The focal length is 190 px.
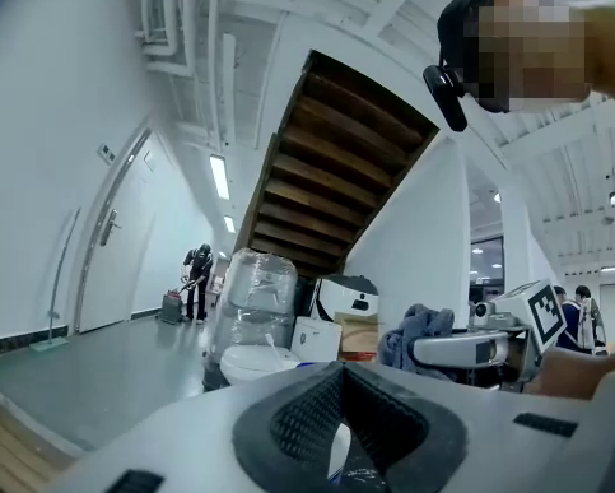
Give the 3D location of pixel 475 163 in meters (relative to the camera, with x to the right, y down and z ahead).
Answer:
(1.580, -0.874, 1.393)

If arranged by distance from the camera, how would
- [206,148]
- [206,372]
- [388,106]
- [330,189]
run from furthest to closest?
[206,148] > [330,189] > [388,106] > [206,372]

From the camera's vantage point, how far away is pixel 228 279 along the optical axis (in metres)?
1.425

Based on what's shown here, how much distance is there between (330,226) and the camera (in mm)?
2314

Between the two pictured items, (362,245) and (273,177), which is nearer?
(273,177)

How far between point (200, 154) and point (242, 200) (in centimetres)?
131.1

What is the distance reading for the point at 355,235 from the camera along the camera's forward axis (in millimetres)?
2324

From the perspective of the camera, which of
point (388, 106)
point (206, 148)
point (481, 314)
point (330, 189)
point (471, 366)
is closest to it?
point (471, 366)

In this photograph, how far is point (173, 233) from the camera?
9.885 feet

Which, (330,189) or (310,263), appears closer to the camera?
(330,189)

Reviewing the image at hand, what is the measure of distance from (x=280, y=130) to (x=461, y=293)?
1868 millimetres

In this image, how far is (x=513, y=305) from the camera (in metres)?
0.132

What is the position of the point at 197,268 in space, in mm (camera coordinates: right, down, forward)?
(-1909, 337, 3200)

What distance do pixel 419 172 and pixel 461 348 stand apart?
2.087 metres

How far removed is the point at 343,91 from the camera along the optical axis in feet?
4.362

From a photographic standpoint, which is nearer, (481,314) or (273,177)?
(481,314)

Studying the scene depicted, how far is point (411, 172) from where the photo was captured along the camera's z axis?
185.5 cm

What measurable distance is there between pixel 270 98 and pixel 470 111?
165.8cm

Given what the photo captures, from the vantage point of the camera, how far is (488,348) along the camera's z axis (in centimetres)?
10.8

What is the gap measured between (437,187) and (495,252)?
4.018 metres

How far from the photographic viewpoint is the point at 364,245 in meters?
2.360

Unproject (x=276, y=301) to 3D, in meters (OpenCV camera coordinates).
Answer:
(-0.237, 0.407, 1.416)

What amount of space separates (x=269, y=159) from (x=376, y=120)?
102.4 cm
